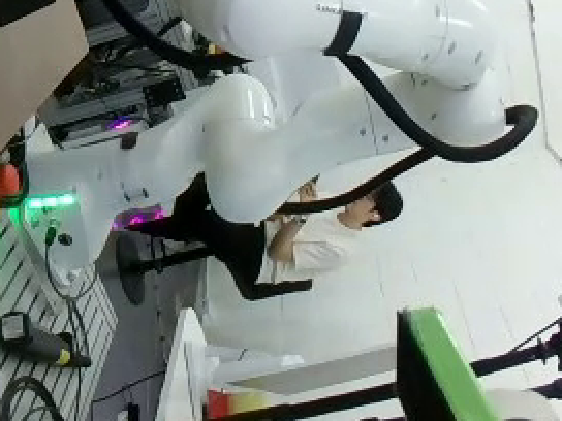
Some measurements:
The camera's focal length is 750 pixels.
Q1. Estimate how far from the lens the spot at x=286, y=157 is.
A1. approx. 1016 millimeters

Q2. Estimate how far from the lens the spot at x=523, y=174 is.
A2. approx. 4471 millimeters

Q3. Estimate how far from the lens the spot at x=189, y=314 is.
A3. approx. 1494 millimeters

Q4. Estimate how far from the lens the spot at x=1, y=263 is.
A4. approx. 969 millimeters

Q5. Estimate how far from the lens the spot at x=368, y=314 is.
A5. approx. 3811 millimeters

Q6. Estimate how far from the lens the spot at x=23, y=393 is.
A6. approx. 965 millimeters

